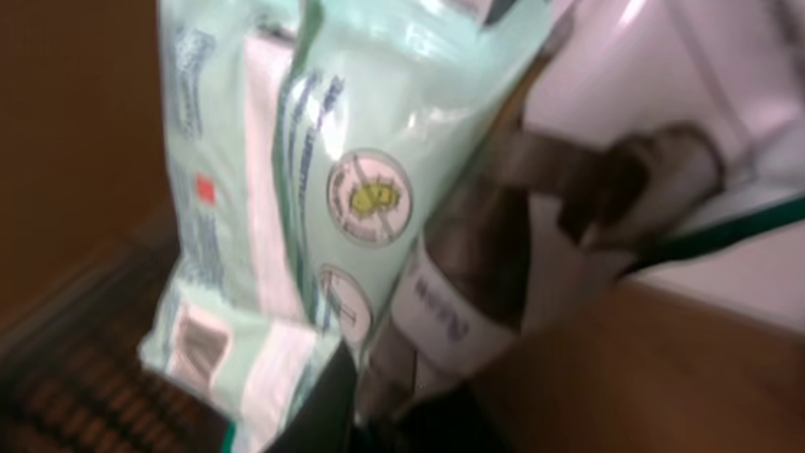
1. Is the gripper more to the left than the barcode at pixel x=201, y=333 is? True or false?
false
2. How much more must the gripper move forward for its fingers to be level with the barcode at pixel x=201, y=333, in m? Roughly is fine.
About 0.04 meters.
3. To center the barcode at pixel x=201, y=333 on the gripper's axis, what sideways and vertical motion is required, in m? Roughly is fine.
Left 0.06 meters; down 0.03 meters.
